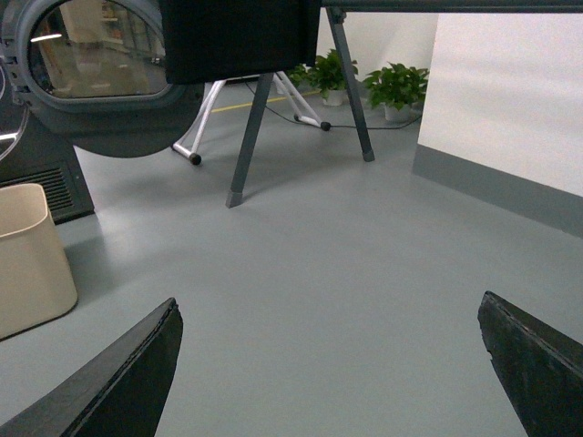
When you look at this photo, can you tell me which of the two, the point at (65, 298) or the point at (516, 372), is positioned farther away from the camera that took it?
The point at (65, 298).
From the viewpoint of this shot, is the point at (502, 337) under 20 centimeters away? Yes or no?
Yes.
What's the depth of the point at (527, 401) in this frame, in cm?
8.2 centimeters.
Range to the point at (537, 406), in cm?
7.9 centimeters.
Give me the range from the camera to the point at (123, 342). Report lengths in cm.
7.9 centimeters.
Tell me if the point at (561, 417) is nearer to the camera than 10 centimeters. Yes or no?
Yes.
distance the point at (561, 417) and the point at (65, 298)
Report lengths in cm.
98.0 centimeters.
